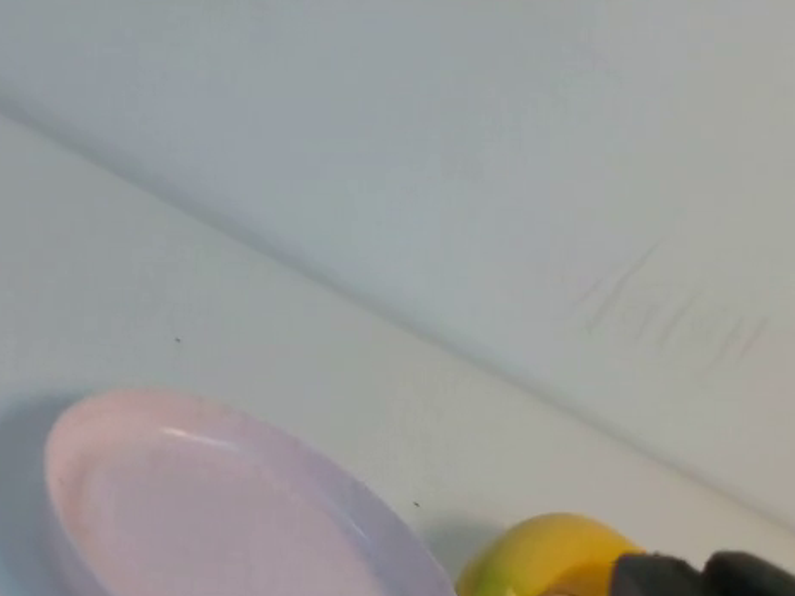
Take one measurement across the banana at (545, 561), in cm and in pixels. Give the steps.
Real span ≈ 3.5 cm
Endpoints: (533, 519), (554, 592)
Span in pixels = √((554 - 533)² + (592 - 519)²) = 76 px
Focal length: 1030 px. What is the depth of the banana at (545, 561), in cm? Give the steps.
Distance from the camera = focal length × real span / span in pixels = 1030 × 3.5 / 76 = 47.4 cm
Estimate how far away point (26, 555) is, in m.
0.35
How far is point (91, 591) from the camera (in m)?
0.33
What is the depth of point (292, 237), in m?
0.77
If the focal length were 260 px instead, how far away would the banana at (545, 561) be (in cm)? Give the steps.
Distance from the camera = focal length × real span / span in pixels = 260 × 3.5 / 76 = 12.0 cm
